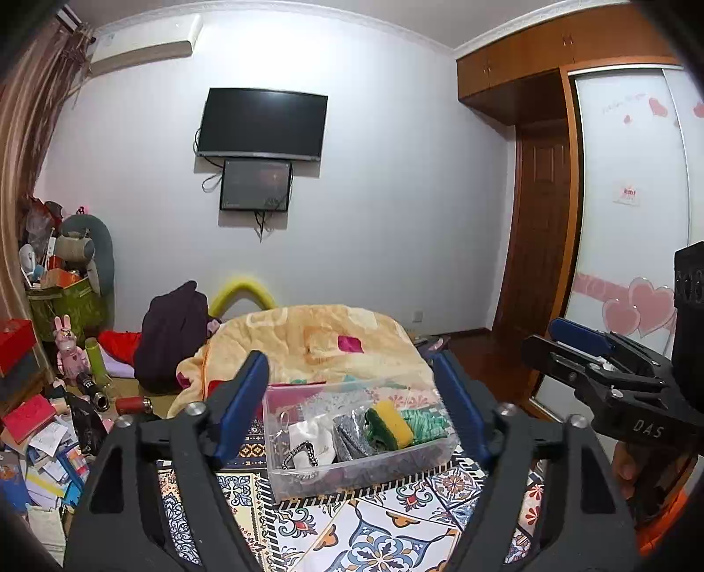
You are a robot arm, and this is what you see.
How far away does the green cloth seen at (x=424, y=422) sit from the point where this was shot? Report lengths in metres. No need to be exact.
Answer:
Roughly 0.3 metres.
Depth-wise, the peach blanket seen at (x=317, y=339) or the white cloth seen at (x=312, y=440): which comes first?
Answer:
Going with the white cloth.
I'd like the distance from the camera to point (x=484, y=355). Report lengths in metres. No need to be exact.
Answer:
That's 2.1 metres.
